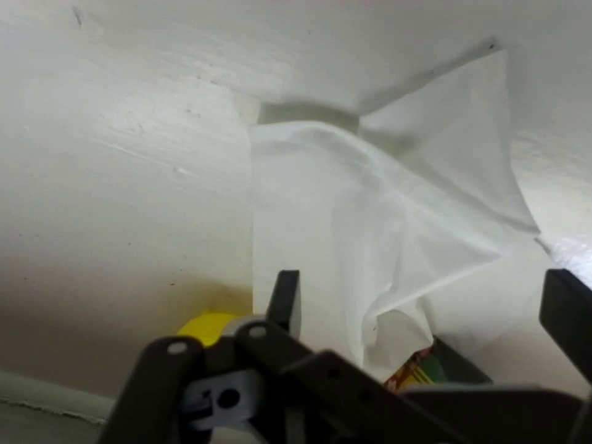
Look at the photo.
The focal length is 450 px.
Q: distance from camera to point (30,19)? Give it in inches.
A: 7.2
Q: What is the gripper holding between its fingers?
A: The gripper doesn't appear to be holding anything, as its black fingers are open.
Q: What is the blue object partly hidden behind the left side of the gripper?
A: The object partly hidden there is yellow, not blue, and too little of it shows to tell what it is.
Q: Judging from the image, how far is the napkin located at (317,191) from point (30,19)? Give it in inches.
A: 5.1
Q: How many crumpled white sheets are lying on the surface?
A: Just one
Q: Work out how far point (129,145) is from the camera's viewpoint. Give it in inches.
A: 8.1
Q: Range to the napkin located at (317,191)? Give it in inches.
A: 8.0
